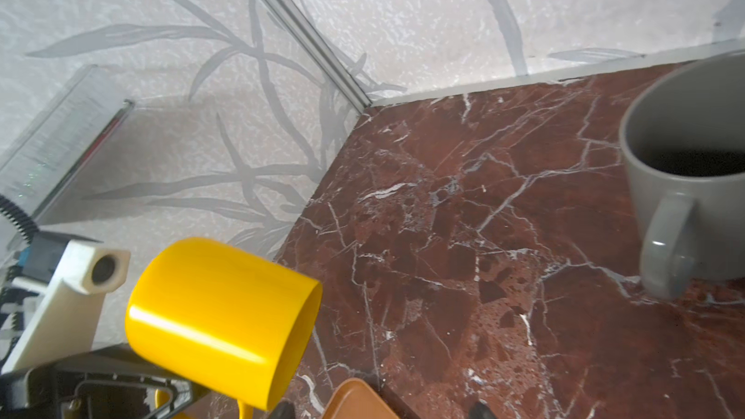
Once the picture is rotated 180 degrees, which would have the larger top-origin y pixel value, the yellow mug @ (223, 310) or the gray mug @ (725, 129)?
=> the gray mug
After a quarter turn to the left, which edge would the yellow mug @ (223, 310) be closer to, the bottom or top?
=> bottom
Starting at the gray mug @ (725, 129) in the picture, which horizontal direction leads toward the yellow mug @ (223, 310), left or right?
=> left
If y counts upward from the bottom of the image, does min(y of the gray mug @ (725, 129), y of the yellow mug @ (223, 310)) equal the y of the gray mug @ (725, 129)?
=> no
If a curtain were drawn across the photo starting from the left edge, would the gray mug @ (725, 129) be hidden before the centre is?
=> no
